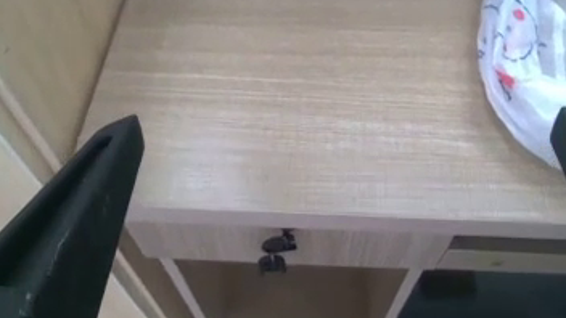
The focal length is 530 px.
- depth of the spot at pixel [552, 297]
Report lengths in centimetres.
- It's about 109.7 centimetres away.
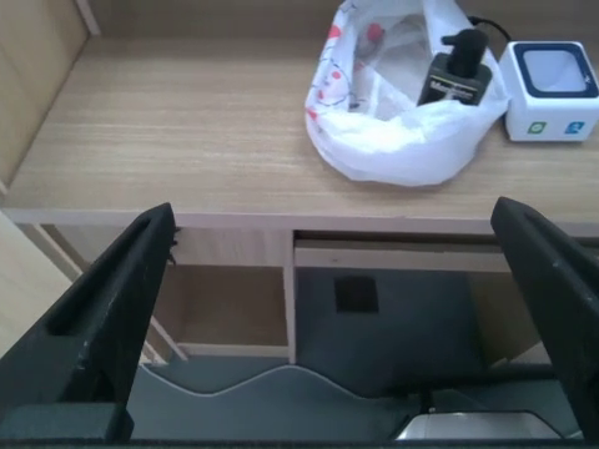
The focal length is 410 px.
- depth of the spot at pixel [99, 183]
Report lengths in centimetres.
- It's about 46.7 centimetres away.
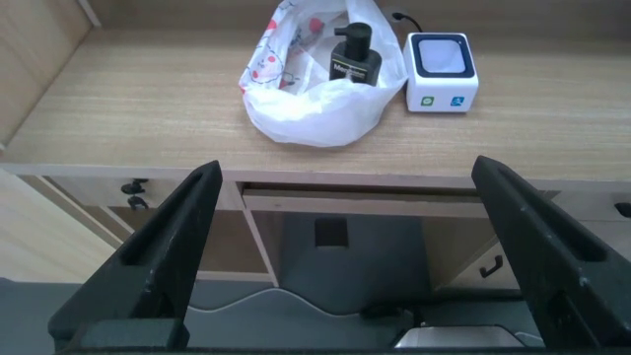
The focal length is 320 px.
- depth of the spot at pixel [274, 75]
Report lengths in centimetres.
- It's about 50.0 centimetres away.
